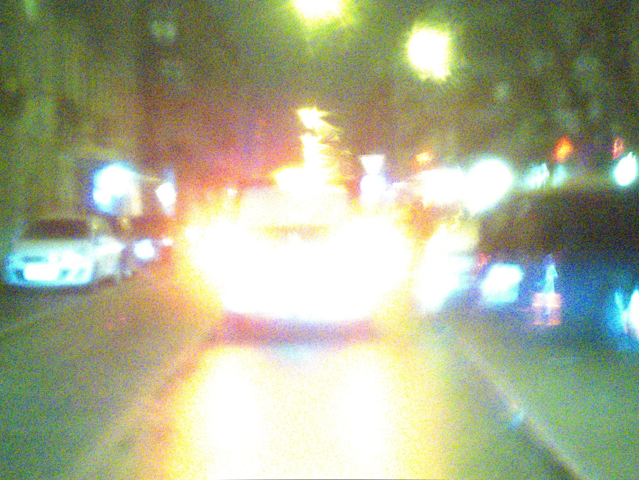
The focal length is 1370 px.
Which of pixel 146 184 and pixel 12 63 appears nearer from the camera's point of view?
pixel 12 63

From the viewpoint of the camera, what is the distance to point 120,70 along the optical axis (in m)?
53.8

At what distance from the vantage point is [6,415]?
33.2 ft

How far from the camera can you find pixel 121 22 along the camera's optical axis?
53.9 m

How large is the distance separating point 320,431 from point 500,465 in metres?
1.64

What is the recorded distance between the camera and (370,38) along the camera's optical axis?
50448mm

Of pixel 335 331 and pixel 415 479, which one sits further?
pixel 335 331

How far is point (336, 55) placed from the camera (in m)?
50.5

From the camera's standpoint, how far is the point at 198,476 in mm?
7906

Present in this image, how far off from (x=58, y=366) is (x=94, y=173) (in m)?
34.1

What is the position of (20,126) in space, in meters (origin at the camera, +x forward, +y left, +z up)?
(35.76, 7.79, 2.95)

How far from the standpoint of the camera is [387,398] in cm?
1113

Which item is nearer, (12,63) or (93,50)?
(12,63)

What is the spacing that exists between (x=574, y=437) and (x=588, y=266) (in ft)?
18.2

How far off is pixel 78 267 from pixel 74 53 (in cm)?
2122

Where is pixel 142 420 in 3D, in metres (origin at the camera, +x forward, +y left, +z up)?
(10.00, 1.29, -1.31)

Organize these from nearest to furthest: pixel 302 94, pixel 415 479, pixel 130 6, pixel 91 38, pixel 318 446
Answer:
pixel 415 479 < pixel 318 446 < pixel 91 38 < pixel 302 94 < pixel 130 6

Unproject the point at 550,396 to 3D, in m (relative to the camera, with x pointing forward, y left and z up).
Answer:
(11.02, -1.87, -1.25)

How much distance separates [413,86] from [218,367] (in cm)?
3804

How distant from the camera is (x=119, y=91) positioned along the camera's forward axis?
53726 mm

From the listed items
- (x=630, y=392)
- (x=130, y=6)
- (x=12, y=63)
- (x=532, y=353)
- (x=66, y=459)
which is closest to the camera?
(x=66, y=459)

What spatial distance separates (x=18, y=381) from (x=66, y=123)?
30750 millimetres

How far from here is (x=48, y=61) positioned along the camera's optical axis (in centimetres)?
4061
